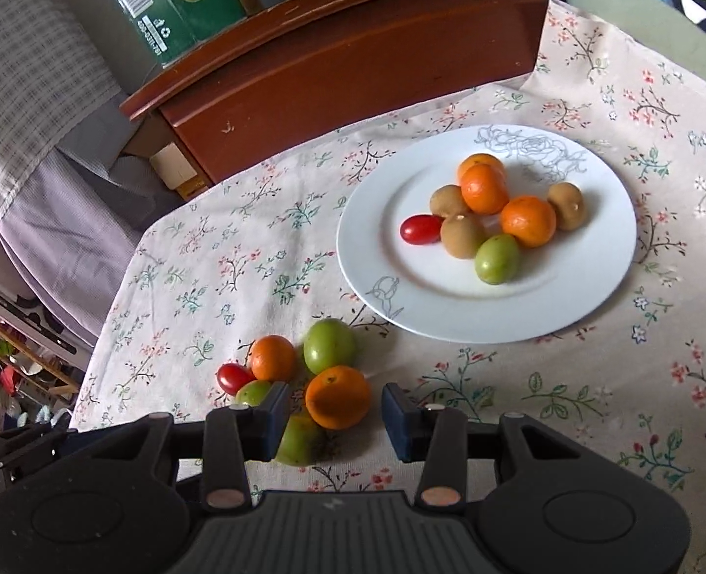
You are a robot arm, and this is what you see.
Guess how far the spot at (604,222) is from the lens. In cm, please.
Estimated at 18.6cm.
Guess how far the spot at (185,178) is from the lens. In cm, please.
Estimated at 54.5cm.
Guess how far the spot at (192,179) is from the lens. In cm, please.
Estimated at 56.0cm.
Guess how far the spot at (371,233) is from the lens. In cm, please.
Estimated at 25.5cm.
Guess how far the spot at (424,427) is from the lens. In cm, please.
Estimated at 9.7cm.
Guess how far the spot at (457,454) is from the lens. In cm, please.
Estimated at 7.2cm.
